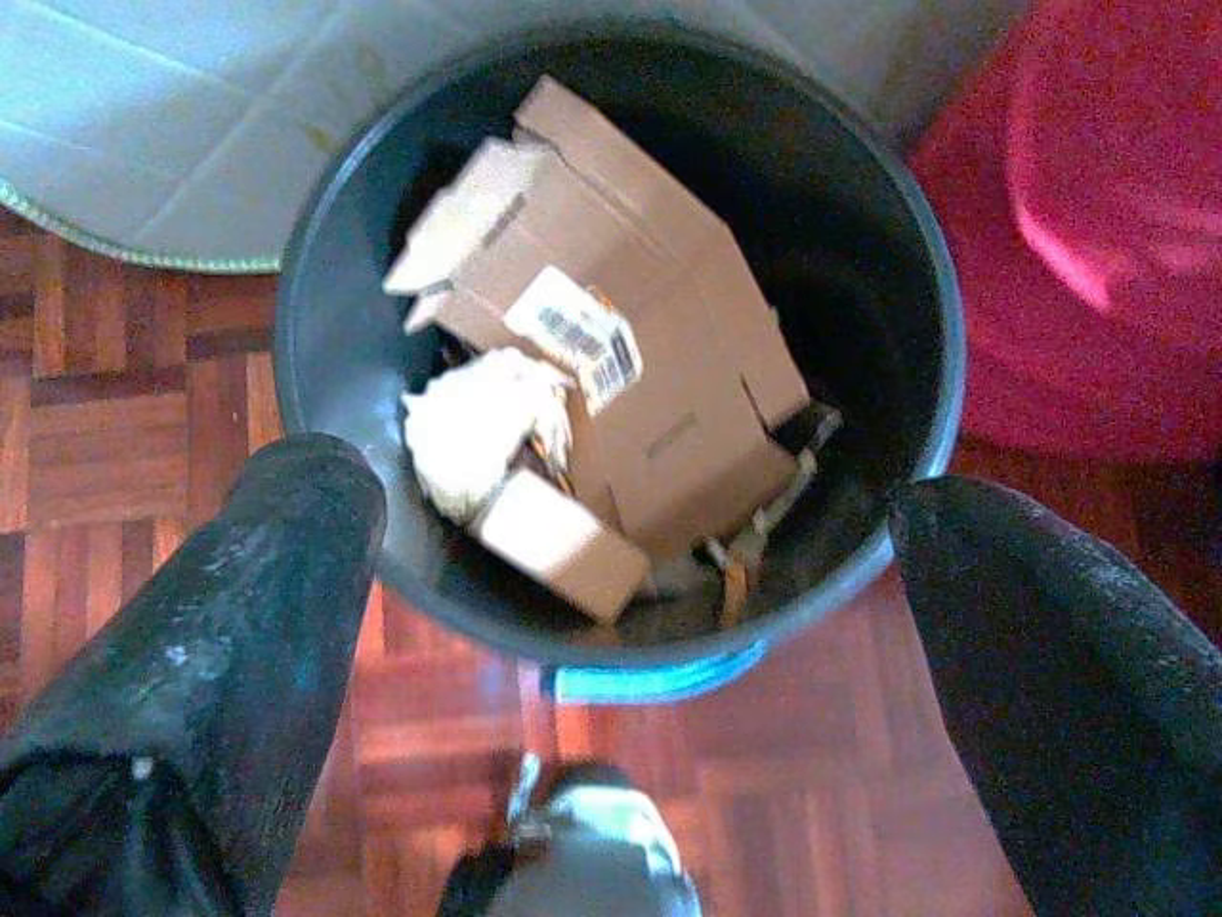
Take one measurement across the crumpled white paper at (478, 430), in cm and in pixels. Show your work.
True size ≈ 10.6 cm
Endpoints: (417, 471), (564, 375)
Size in pixels = √((564 - 417)² + (471 - 375)²) = 176 px
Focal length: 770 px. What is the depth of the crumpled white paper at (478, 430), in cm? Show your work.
Distance = focal length × true size / size in pixels = 770 × 10.6 / 176 = 46.4 cm
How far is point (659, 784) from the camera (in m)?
0.562
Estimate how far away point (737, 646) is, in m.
0.317
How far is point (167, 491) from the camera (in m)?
0.606
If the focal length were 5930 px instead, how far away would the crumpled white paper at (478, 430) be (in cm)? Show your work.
Distance = focal length × true size / size in pixels = 5930 × 10.6 / 176 = 357.1 cm
